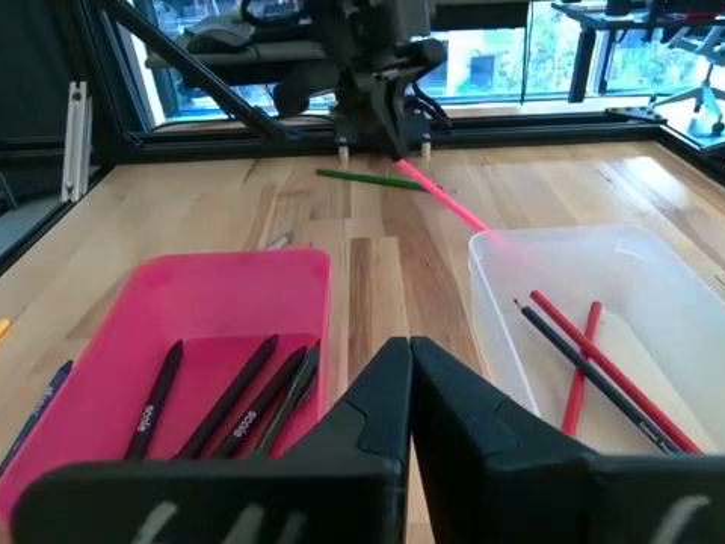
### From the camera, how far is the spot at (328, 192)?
The estimated depth of the spot at (328, 192) from the camera is 56.0 cm.

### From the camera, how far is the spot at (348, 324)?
The estimated depth of the spot at (348, 324) from the camera is 36.7 cm.

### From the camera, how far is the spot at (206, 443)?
The estimated depth of the spot at (206, 443) from the camera is 27.7 cm.

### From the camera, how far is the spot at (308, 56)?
The estimated depth of the spot at (308, 56) from the camera is 94.4 cm.

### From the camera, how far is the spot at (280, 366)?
The estimated depth of the spot at (280, 366) from the camera is 32.8 cm.

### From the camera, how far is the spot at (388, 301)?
The estimated depth of the spot at (388, 301) from the camera is 38.8 cm.

